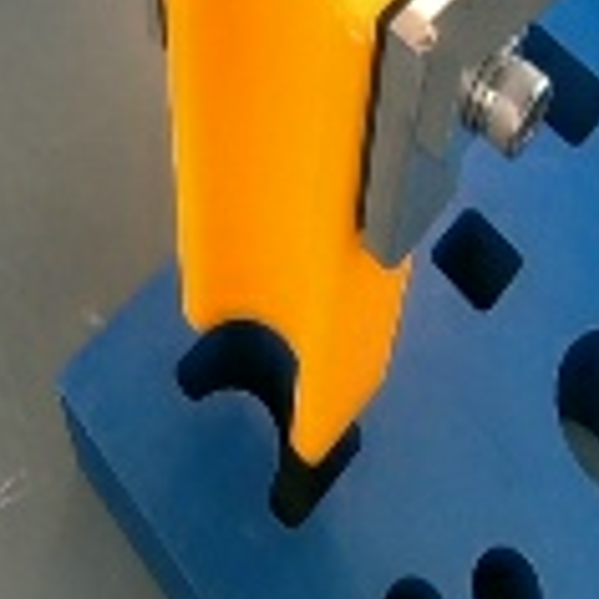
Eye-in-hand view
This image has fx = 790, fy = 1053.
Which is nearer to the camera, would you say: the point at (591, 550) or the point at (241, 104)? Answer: The nearer one is the point at (241, 104).
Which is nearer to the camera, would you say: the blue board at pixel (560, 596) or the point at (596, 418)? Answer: The nearer one is the blue board at pixel (560, 596).
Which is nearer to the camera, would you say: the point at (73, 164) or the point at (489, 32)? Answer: The nearer one is the point at (489, 32).
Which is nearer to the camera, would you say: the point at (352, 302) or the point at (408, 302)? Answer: The nearer one is the point at (352, 302).
